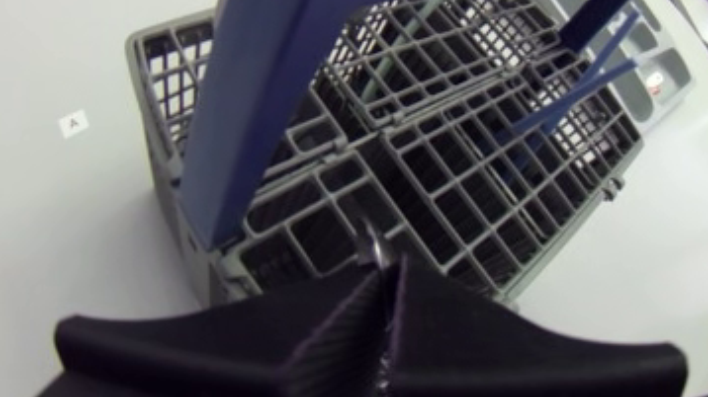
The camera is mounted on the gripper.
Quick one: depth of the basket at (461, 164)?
Approximately 6.6 inches
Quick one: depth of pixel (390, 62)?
Approximately 6.7 inches
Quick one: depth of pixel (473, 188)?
Approximately 6.5 inches
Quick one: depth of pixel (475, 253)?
Approximately 6.0 inches
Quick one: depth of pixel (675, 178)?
Approximately 16.6 inches
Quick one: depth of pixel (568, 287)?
Approximately 12.0 inches
